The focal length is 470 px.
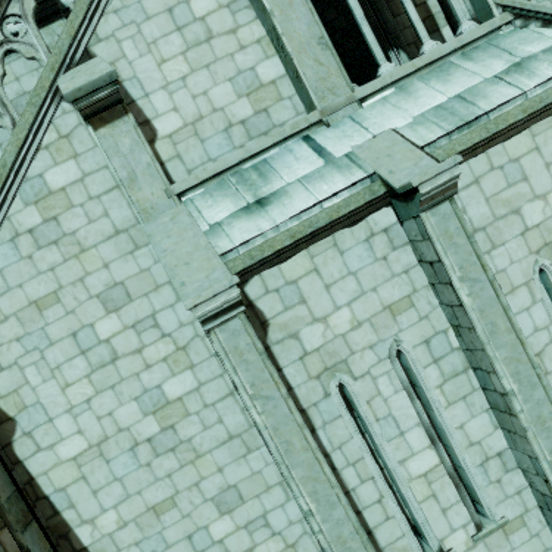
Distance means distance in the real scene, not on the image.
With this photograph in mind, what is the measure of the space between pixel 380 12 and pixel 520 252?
6.46 meters

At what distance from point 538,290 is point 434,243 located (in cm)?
205

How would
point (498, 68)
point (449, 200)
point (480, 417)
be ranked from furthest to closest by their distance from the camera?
point (498, 68), point (480, 417), point (449, 200)

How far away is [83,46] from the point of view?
7102 millimetres

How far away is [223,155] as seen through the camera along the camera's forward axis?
24.5 feet

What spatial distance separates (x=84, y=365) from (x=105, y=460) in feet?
4.89

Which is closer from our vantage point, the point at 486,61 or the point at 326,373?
the point at 326,373

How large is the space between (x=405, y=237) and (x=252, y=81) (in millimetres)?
3397

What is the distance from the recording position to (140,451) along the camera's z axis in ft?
22.8

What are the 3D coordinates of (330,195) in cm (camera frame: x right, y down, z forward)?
(69, -104, 645)

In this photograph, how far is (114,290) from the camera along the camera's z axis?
7.01m

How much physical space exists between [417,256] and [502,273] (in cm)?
133

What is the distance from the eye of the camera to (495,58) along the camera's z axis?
25.1 ft

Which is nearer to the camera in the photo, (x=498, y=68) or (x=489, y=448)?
(x=489, y=448)

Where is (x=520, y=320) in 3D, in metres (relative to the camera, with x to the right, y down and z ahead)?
(3.49, 0.68, 7.15)

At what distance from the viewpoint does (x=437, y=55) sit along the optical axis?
7736 mm

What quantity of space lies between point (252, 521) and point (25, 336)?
457 centimetres

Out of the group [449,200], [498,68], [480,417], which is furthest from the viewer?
[498,68]

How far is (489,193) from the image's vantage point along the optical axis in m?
7.16

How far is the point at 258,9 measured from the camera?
756 cm

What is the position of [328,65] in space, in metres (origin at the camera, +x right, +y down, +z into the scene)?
(0.75, -3.10, 7.42)

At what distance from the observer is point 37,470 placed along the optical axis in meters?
6.62

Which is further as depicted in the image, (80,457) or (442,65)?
(442,65)
